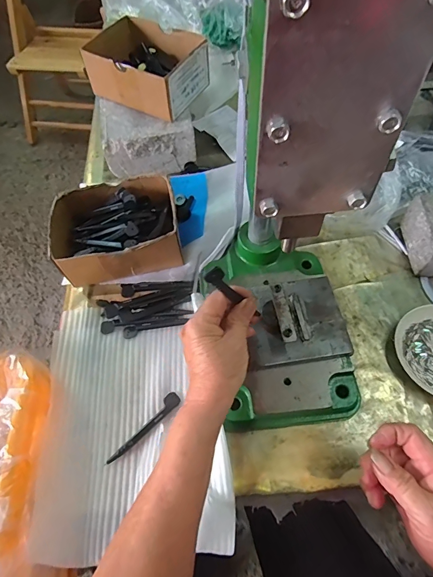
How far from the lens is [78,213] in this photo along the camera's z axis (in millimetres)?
522

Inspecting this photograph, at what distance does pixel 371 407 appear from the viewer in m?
0.419

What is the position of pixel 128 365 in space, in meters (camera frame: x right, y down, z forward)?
(-0.108, 0.095, 0.454)

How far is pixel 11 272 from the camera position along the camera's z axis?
1165 mm

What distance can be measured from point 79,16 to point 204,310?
2.007 meters

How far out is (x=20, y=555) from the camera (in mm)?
344

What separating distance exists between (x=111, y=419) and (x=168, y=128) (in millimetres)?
419

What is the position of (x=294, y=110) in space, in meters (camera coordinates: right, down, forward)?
(0.038, -0.087, 0.180)

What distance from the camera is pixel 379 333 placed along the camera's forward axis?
0.465m

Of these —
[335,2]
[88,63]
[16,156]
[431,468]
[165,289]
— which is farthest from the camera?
[16,156]

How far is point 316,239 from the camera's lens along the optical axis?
0.537m

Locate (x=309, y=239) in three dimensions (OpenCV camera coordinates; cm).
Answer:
(13.5, -7.1, 53.9)

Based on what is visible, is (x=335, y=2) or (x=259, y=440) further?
(x=259, y=440)

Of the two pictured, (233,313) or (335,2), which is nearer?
(335,2)

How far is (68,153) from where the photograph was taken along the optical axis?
1418 millimetres

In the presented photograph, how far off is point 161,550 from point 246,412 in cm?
16.4

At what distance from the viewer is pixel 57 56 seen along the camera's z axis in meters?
1.328

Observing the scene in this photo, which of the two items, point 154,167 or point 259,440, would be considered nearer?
point 259,440

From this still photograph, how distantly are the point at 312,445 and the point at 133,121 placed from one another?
517 mm

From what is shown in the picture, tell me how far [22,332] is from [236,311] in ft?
3.031

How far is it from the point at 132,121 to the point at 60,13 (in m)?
2.204

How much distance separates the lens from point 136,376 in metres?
0.447

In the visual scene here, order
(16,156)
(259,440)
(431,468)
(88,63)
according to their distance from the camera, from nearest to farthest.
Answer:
(431,468) → (259,440) → (88,63) → (16,156)
